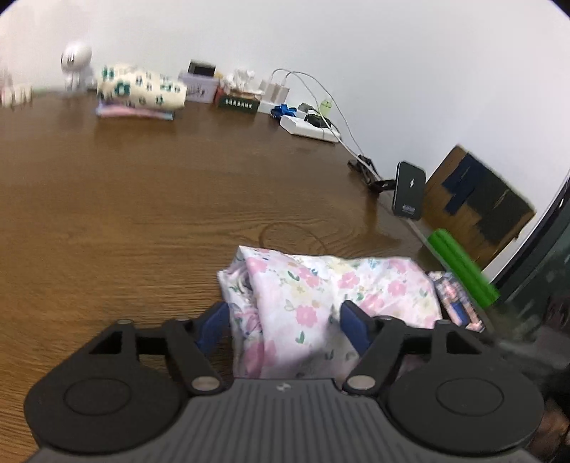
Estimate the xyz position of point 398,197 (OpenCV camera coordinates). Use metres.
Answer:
(0.172, -0.068, 0.383)

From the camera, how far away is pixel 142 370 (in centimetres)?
6.0

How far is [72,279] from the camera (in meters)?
0.150

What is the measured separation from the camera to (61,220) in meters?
0.180

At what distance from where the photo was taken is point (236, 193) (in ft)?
1.017

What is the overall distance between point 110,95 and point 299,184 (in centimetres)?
36.6

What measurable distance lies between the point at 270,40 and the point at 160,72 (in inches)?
12.21

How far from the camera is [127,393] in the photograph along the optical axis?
1.98 inches

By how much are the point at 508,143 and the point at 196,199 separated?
1.178m

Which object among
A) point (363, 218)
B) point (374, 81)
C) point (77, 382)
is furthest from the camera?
point (374, 81)

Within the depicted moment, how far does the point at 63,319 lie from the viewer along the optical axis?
0.418 ft

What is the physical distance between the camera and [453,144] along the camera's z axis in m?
0.984

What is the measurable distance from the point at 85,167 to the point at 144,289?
19.6cm

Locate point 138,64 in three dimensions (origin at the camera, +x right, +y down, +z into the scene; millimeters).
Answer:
(-385, -458, 501)

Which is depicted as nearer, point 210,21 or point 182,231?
point 182,231

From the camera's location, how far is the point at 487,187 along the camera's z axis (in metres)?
0.694

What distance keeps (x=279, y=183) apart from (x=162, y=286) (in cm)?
23.4

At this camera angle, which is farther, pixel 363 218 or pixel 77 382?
pixel 363 218

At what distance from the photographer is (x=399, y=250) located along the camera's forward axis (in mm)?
357

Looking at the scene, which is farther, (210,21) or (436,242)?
(210,21)

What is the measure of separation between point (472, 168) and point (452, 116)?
390mm

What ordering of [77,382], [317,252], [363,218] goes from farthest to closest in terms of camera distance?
[363,218] > [317,252] > [77,382]

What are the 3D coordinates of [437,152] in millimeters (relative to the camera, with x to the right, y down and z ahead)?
(704, -418, 1065)
